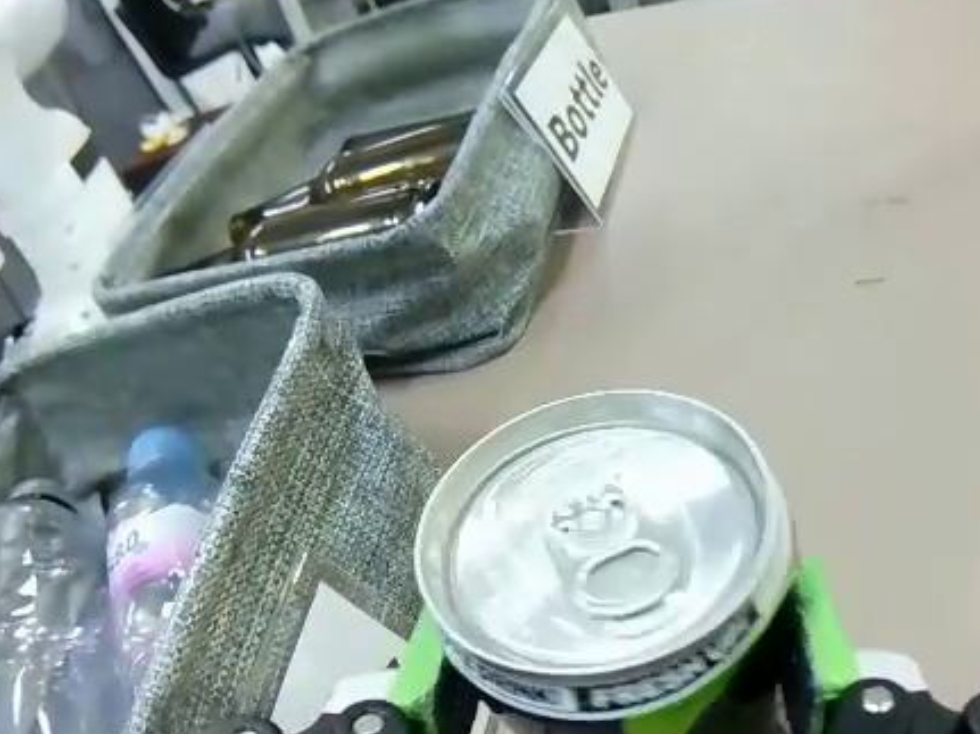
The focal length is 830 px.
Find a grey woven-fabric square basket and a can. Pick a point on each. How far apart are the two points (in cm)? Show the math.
Grey woven-fabric square basket: pixel (435, 294), depth ≈ 33.0 cm
Can: pixel (608, 555), depth ≈ 11.3 cm
Difference across the image ≈ 9.4 cm
Depth difference = 33.0 - 11.3 = 21.7 cm
Distance = sqrt(difference across the image^2 + depth difference^2) = sqrt(9.4^2 + 21.7^2) = 23.6 cm
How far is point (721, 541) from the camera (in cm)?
11.3
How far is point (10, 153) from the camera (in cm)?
50.6
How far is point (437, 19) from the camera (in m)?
0.517
